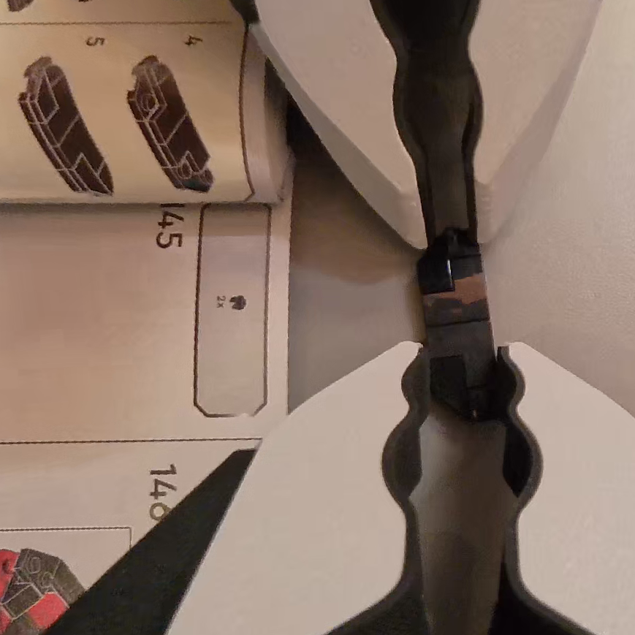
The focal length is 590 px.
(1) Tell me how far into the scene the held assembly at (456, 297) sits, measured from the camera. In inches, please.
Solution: 5.6in
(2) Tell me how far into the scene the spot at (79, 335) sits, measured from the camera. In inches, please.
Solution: 6.4in
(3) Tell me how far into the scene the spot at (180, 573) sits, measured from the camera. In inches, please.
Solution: 3.0in
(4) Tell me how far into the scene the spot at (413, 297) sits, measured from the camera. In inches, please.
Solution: 5.8in
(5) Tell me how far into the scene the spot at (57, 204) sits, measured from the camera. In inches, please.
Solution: 6.7in
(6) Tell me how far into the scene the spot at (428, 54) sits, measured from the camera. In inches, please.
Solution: 6.3in
